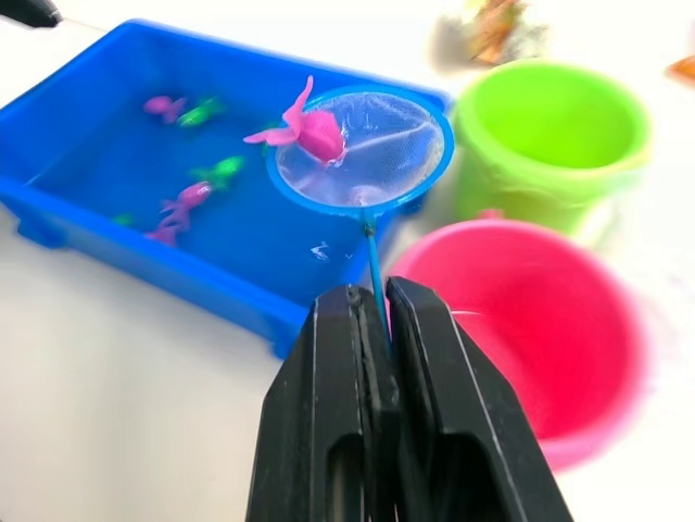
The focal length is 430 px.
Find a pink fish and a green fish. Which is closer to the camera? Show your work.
Pink fish: pixel (315, 129), depth ≈ 17.8 cm
Green fish: pixel (211, 106), depth ≈ 38.3 cm
Depths: 17.8 < 38.3
Closer to the camera: pink fish
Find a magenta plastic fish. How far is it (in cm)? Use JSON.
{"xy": [193, 195], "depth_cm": 31.6}
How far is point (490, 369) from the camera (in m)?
0.065
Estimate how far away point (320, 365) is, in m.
0.062
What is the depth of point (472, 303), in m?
0.258
